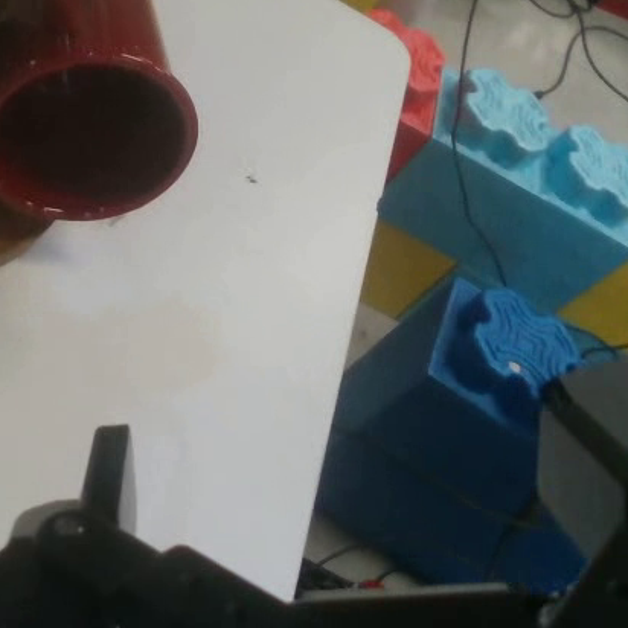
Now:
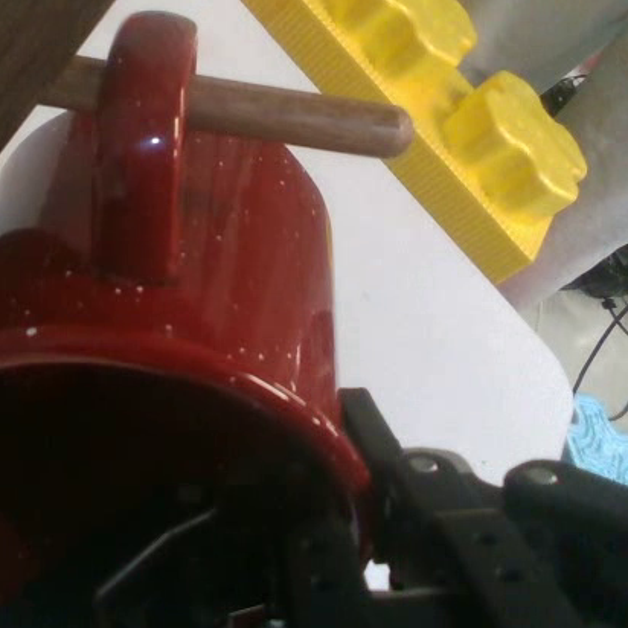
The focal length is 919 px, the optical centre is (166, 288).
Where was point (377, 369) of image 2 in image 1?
[261, 75]
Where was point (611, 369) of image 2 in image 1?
[540, 49]
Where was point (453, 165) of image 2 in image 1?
out of view
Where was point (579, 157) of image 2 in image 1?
out of view
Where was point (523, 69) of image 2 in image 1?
out of view
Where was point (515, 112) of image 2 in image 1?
out of view
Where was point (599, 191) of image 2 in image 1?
out of view
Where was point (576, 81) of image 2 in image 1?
out of view
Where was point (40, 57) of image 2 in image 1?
out of view
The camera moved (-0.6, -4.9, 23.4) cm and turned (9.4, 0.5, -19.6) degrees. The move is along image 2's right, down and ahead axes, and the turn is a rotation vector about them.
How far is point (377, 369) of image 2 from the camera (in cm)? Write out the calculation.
Match in image 1: (261, 75)
Lens distortion: small
With the camera's turn undone = (261, 75) rotated by (-9.4, -0.5, 19.6) degrees = (290, 268)
Disparity in y = 268 - 369 = -101 px
Pixels from centre = 268 - 288 = -20 px
Depth = (focal length * move down - pixels from centre * move ahead) / disparity = (919 * (-4.9) - (-20) * 23.4) / (-101) = (-4503.1 - (-468)) / (-101) = -4035.1 / (-101) = 40.0 cm
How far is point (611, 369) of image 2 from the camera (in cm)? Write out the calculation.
Match in image 1: (540, 49)
Lens distortion: small
With the camera's turn undone = (540, 49) rotated by (-9.4, -0.5, 19.6) degrees = (557, 336)
Disparity in x = 557 - 611 = -54 px
Pixels from centre = 557 - 166 = 391 px
Depth = (focal length * move right - pixels from centre * move ahead) / disparity = (919 * (-0.6) - 391 * 23.4) / (-54) = (-551.4 - 9149.4) / (-54) = -9700.8 / (-54) = 179.6 cm
